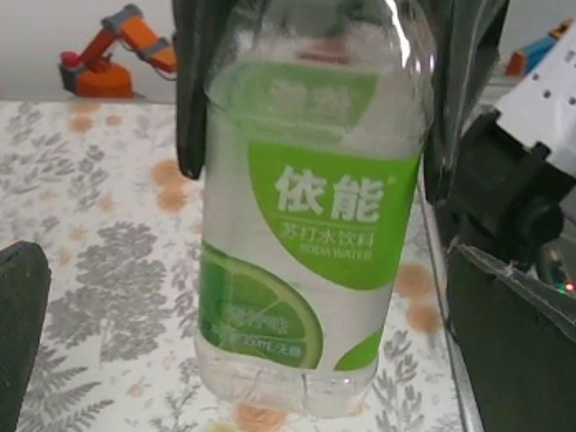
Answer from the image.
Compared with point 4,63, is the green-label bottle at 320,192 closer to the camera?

Yes.

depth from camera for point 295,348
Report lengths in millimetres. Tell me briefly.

The camera sees point 295,348 at a depth of 188 mm.

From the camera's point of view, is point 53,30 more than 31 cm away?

Yes.

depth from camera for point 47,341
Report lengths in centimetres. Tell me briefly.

Relative to the camera, point 47,341 sits at a depth of 52.3 cm.

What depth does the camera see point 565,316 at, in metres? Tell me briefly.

The estimated depth of point 565,316 from the camera is 0.105 m.

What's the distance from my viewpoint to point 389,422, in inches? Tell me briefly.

Measured from the camera, point 389,422 is 19.2 in away.

